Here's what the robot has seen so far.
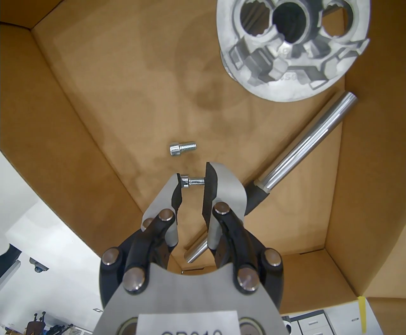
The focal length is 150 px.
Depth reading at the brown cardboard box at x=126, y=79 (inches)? ~4.3 inches
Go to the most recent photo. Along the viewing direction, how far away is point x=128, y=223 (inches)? ~5.9 inches
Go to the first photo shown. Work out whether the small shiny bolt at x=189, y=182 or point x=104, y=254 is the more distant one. The small shiny bolt at x=189, y=182
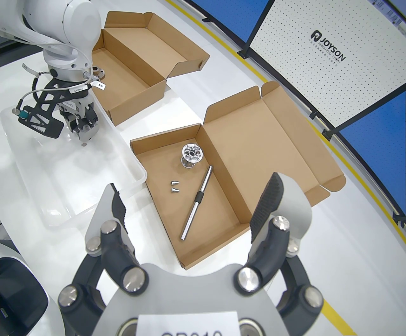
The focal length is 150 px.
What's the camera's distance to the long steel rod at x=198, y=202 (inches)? ~16.1 inches
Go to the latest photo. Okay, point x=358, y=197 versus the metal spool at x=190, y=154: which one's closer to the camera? The metal spool at x=190, y=154
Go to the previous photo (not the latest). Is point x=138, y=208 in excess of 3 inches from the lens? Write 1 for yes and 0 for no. 1
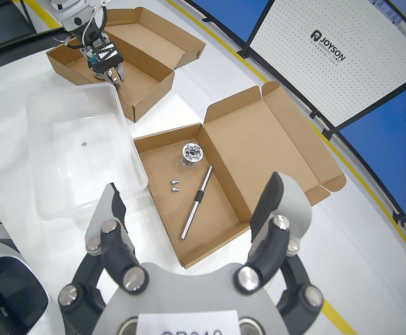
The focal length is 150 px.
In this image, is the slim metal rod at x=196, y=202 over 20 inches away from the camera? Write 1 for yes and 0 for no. 0
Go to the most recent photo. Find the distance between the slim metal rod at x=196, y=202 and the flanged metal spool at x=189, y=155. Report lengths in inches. ~5.0 inches
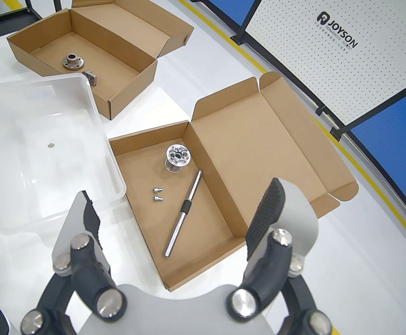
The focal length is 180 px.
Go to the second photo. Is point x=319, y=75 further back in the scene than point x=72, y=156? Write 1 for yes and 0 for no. 1
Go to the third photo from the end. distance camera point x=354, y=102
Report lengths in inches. ~53.0 inches
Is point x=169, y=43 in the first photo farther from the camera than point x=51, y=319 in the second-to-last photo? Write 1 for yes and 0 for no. 0
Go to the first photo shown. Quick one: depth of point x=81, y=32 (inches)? ~3.6 inches
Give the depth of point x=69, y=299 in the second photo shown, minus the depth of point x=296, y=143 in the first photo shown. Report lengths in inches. -2.2 inches
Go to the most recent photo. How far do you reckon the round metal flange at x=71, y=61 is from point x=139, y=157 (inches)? ~13.6 inches
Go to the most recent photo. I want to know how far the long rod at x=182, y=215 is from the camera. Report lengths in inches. ~15.7 inches
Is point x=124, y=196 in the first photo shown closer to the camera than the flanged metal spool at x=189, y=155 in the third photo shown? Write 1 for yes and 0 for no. 1
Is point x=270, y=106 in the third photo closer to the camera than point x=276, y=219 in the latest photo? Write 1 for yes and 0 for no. 0
